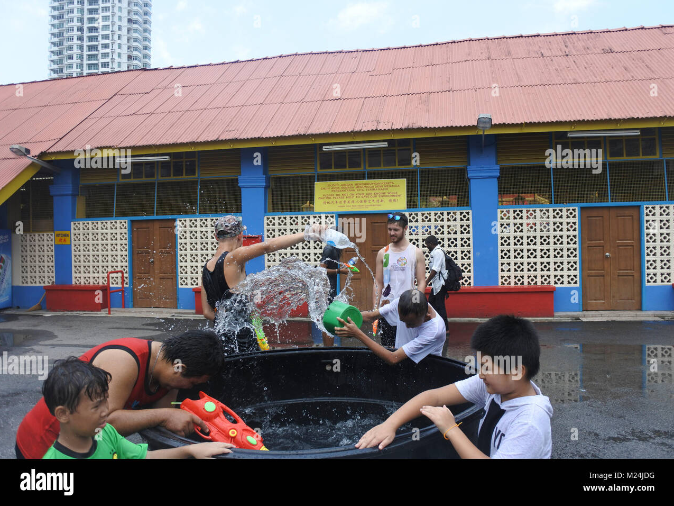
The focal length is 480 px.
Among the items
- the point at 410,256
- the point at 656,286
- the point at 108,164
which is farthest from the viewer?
the point at 108,164

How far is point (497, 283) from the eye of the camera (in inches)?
379

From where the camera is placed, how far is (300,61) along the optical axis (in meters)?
13.5

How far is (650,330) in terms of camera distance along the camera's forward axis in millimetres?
7989

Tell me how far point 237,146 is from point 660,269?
895 centimetres

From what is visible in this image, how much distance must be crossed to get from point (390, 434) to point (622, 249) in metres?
9.27

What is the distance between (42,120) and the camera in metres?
12.6

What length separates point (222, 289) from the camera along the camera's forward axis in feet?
12.4

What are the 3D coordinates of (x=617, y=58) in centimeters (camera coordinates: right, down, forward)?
(638, -442, 1081)

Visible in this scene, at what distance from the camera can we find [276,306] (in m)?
6.13

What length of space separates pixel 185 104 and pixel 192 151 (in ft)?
6.38

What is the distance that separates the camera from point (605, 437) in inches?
158

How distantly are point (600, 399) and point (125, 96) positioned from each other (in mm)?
13340

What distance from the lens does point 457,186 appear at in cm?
1001

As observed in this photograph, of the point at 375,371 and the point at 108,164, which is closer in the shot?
the point at 375,371

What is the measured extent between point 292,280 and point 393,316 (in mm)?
1725

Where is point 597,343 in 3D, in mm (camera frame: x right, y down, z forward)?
(3992, 1381, 7275)

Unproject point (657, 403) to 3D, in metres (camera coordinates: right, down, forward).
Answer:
(3.24, 1.51, 4.80)

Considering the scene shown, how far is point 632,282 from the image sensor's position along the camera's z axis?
9.56 metres

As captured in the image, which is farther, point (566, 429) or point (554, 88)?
point (554, 88)

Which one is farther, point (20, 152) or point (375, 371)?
point (20, 152)

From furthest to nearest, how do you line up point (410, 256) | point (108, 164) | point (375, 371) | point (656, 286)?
point (108, 164) → point (656, 286) → point (410, 256) → point (375, 371)

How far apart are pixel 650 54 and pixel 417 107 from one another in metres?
5.66
